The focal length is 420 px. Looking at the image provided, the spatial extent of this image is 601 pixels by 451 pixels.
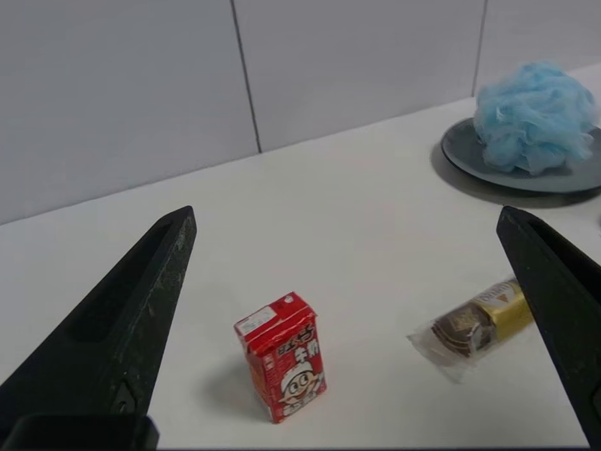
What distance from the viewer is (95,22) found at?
18.69 inches

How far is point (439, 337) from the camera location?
12.77 inches

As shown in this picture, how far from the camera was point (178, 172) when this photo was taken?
0.615 m

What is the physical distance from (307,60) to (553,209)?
376 millimetres

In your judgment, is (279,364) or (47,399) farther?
(279,364)

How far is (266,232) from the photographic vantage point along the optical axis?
1.590 feet

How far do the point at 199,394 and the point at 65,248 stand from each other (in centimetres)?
28.8

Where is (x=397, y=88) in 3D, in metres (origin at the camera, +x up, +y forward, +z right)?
(0.224, 0.674, 0.159)

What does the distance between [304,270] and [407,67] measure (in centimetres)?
41.4

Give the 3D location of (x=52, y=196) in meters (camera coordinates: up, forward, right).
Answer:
(0.039, 0.565, -0.337)

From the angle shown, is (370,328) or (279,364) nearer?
(279,364)

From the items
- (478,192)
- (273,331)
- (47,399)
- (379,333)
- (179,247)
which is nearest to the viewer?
(47,399)

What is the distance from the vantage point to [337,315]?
0.377m

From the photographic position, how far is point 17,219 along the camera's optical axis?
1.847ft

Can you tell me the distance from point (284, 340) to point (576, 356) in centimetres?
19.7

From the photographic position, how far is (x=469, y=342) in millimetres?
308

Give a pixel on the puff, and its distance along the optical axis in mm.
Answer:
(534, 115), 461 mm

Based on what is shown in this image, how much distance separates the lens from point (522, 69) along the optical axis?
51.6 cm
